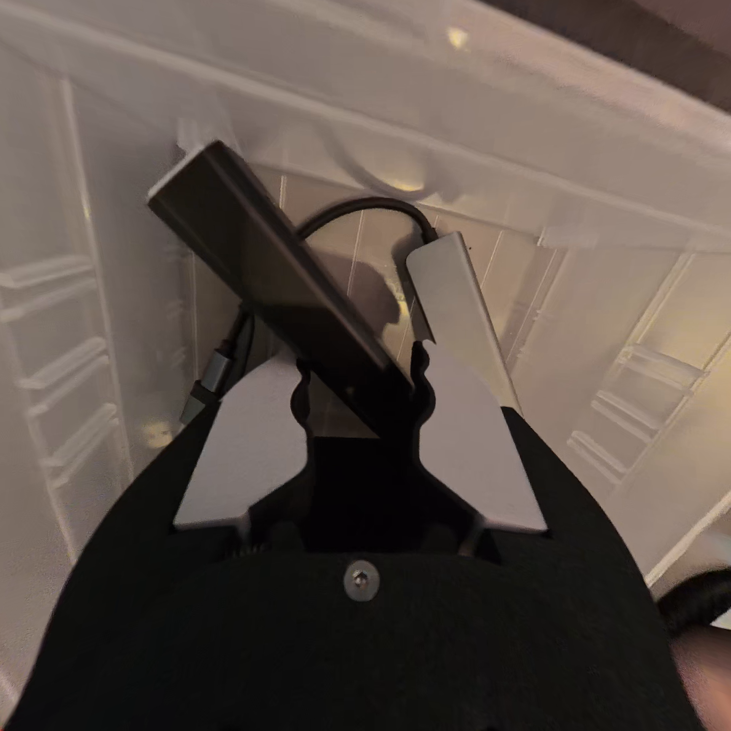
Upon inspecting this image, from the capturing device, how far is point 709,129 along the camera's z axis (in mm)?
53

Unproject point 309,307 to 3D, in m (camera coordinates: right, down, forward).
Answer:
(-0.017, -0.018, 0.094)

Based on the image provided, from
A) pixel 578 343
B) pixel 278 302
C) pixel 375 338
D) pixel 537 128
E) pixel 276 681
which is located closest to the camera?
pixel 276 681

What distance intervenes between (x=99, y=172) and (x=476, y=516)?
117mm

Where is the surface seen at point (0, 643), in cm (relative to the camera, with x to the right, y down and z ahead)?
(-8.1, 6.1, 6.8)

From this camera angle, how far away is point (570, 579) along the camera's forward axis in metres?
0.054

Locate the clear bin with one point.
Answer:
[435,118]

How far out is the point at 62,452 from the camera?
75mm

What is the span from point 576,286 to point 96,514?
21.7cm

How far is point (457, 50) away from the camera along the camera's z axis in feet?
0.145

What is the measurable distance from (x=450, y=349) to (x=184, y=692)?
137 mm

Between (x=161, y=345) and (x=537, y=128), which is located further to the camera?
(x=161, y=345)

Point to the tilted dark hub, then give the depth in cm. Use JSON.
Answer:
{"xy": [273, 284], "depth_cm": 8.9}

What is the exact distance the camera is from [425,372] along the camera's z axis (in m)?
0.106

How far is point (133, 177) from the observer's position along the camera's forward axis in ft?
0.282

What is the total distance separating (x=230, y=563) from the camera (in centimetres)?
5.1

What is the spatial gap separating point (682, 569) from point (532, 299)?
0.483 m

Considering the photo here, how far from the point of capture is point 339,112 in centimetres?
6.7

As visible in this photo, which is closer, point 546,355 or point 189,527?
point 189,527
